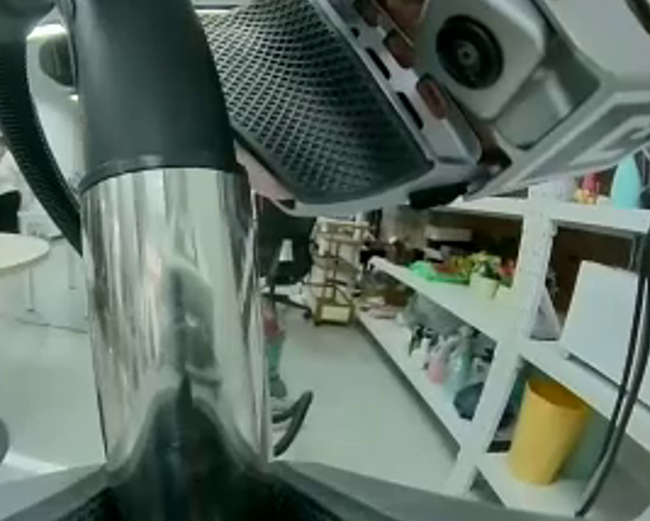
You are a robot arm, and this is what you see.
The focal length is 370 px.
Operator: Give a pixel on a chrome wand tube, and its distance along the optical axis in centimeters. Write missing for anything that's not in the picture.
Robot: (171,468), 6.9 centimetres
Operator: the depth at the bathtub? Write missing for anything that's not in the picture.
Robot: missing
